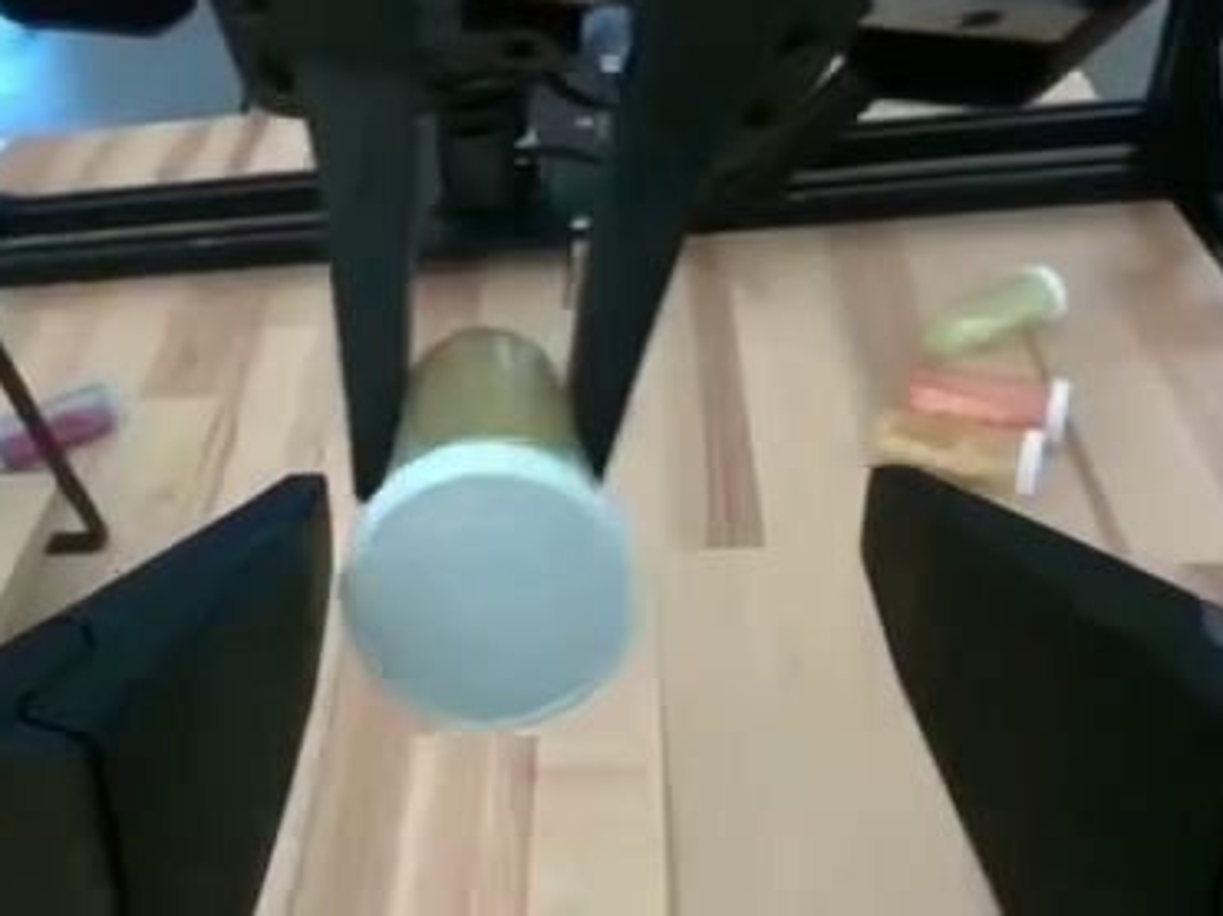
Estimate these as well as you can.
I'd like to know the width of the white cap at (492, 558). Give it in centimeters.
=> 2.6 cm wide.
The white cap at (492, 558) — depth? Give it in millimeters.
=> The white cap at (492, 558) sits about 94 mm away.
